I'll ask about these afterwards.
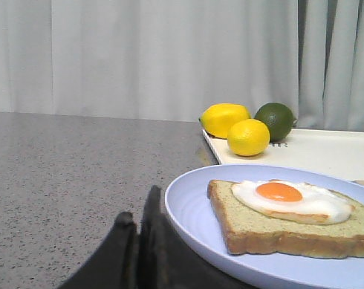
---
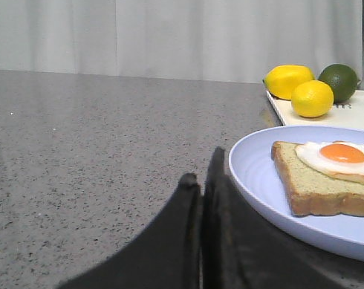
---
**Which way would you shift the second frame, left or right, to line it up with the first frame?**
left

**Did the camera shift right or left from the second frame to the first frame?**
right

